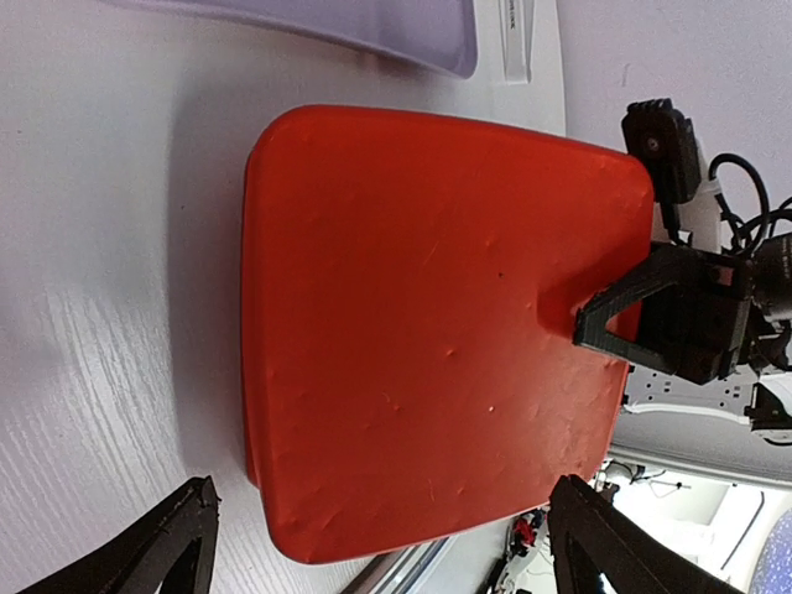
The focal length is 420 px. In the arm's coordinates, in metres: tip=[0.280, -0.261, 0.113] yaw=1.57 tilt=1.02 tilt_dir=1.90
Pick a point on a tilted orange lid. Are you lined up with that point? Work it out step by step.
Tilted orange lid: at (433, 334)
Spot straight below the gripper: (163, 398)
Gap right in the picture ≈ 0.063 m
Gap up in the picture ≈ 0.027 m
Picture right, in the arm's axes = (cos(yaw), sin(yaw)) = (cos(1.57), sin(1.57)) = (0.001, 1.000)
Picture up, in the arm's axes = (-sin(yaw), cos(yaw)) = (-1.000, 0.001)
Move = gap right × picture right + gap up × picture up = 0.063 × (0.001, 1.000) + 0.027 × (-1.000, 0.001) = (-0.027, 0.063) m
New position = tip + move = (0.280, -0.261) + (-0.027, 0.063) = (0.253, -0.198) m
Distance to move = √((-0.027)² + 0.063²) = 0.069 m
Lined up (within 0.02 m)? 0.069 ≥ 0.02, so no
